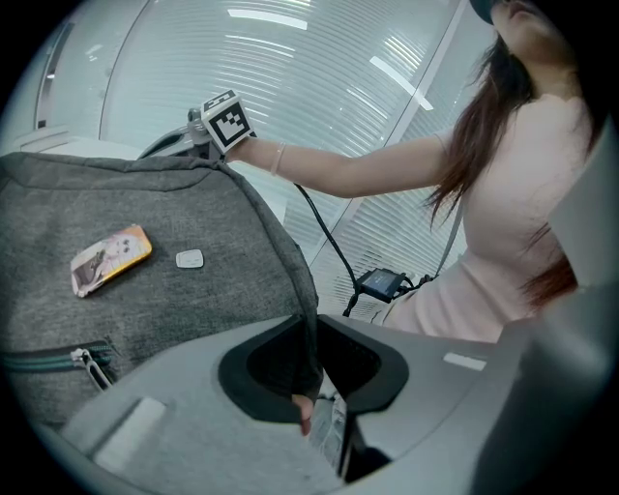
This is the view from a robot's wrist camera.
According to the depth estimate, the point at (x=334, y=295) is seventy-eight centimetres from the camera.
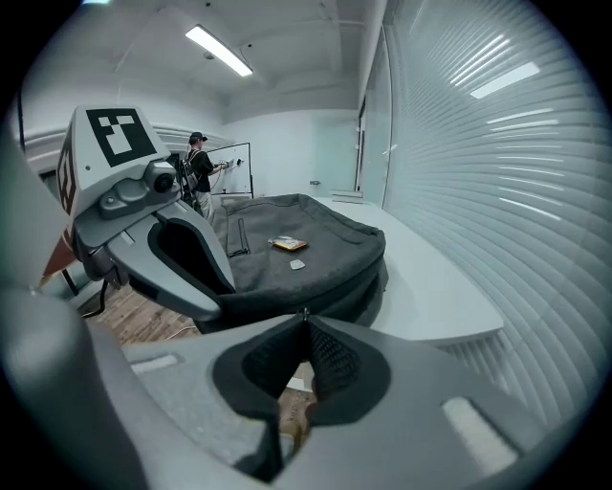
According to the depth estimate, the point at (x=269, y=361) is six centimetres from the camera.
